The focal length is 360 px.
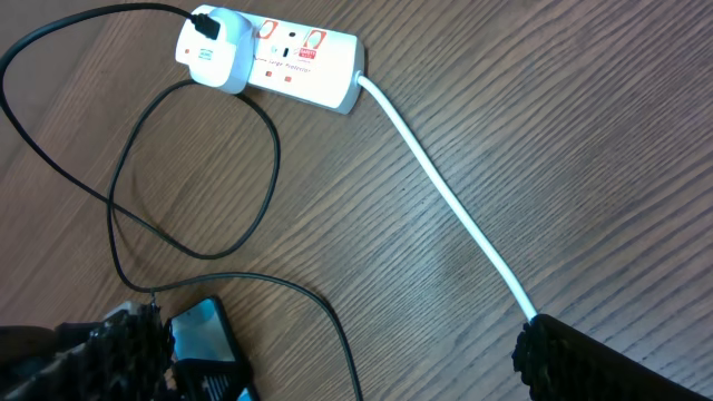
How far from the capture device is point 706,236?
0.230m

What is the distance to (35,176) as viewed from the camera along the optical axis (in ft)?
1.628

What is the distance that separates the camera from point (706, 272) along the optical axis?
0.752ft

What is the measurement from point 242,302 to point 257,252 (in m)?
0.053

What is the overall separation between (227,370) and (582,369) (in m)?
0.318

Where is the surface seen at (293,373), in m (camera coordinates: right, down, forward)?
(-0.055, 0.162, 0.334)

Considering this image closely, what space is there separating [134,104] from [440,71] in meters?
0.360

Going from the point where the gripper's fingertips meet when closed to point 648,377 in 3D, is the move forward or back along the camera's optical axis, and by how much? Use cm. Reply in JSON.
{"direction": "back", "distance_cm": 3.2}

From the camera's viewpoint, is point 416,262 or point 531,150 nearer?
point 531,150

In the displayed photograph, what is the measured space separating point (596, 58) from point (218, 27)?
0.299 m

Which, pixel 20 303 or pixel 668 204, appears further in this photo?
pixel 20 303

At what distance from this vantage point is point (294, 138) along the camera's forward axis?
0.345 meters

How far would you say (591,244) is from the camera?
0.829 feet

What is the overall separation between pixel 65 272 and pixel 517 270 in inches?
20.93

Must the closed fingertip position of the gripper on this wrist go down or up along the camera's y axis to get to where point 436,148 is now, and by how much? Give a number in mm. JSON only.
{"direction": "up", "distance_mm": 76}

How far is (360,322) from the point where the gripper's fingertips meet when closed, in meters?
0.229

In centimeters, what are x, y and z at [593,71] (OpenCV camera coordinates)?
(17.3, -9.2, 25.8)

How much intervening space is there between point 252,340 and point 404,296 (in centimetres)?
16.1

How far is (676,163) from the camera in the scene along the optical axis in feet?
0.779

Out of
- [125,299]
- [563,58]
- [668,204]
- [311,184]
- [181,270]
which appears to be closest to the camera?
[668,204]

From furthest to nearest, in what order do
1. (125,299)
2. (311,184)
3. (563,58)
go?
(125,299)
(311,184)
(563,58)

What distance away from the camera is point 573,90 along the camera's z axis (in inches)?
10.31

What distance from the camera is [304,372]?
32.9 centimetres

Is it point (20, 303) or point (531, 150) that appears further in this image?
point (20, 303)

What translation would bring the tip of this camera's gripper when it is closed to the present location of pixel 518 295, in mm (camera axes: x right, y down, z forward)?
(122, 36, 169)

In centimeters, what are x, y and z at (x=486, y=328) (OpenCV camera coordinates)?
(10.2, 9.9, 27.5)

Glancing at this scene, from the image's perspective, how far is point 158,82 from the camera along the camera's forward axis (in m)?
0.416
